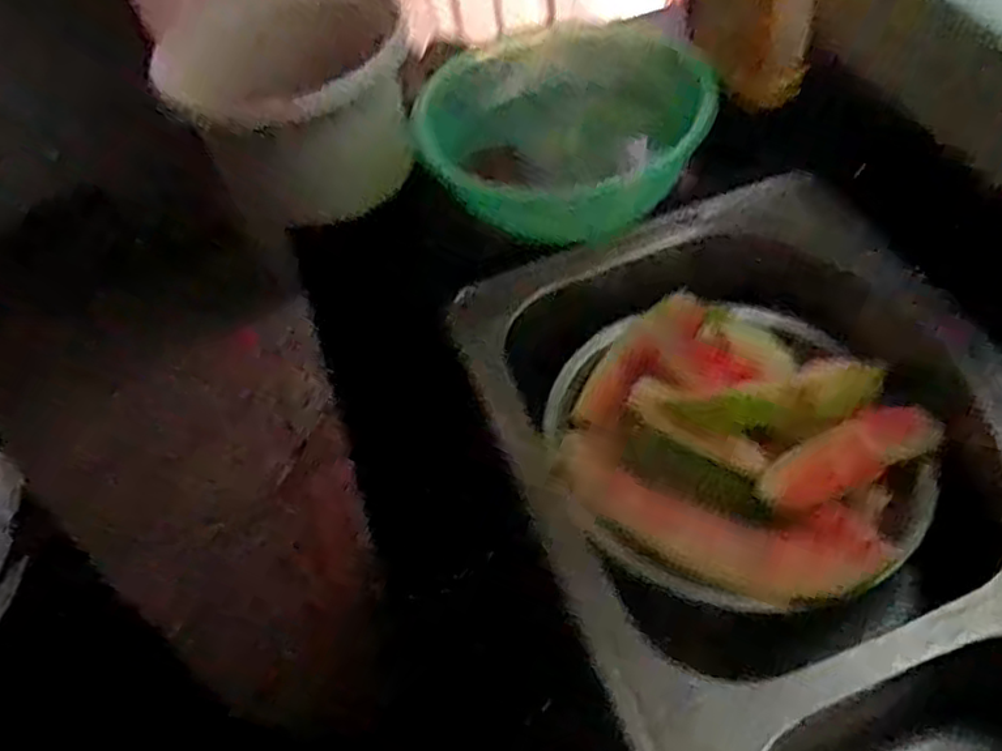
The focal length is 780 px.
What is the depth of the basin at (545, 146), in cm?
82.5
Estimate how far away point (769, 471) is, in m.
0.66
